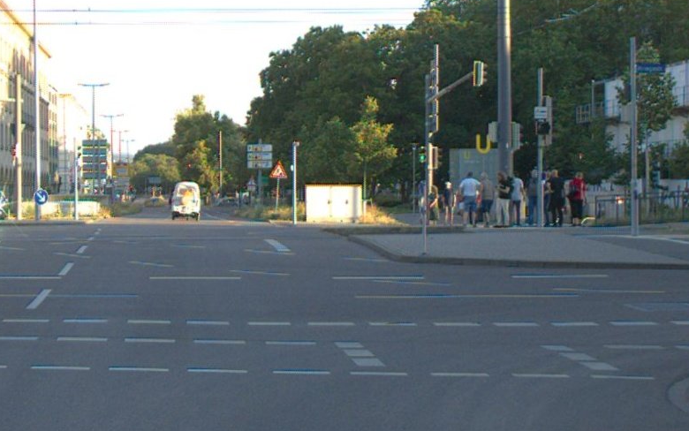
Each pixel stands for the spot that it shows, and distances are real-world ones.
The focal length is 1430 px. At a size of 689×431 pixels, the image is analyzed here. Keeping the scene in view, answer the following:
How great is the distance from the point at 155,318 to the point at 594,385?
624 cm

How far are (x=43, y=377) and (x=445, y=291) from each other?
386 inches

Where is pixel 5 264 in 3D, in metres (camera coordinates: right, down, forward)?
(-6.21, 0.86, 25.79)

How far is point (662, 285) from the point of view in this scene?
21249 mm

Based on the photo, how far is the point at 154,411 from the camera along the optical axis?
1008cm

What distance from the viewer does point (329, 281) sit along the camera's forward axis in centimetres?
2229

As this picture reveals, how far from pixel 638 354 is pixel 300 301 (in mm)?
5579

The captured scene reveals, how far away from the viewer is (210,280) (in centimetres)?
2221

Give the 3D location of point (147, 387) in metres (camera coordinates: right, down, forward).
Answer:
(-1.57, 1.30, 11.26)

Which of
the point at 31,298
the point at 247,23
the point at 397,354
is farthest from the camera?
the point at 247,23

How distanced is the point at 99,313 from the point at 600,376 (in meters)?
6.83

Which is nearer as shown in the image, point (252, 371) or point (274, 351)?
point (252, 371)

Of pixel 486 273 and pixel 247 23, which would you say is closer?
pixel 486 273

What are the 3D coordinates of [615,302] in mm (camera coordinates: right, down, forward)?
(3464, 1065, 18900)

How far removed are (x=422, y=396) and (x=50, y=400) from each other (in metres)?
2.89

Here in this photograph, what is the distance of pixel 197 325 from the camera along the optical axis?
1592 cm

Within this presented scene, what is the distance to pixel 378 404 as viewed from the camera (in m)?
10.8

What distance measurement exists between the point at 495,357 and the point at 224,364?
105 inches

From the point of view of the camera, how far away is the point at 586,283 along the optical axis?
21.6 metres

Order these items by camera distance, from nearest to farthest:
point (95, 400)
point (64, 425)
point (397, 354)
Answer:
1. point (64, 425)
2. point (95, 400)
3. point (397, 354)

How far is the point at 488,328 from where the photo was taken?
1616 centimetres

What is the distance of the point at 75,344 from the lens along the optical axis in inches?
544

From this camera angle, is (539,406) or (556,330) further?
(556,330)
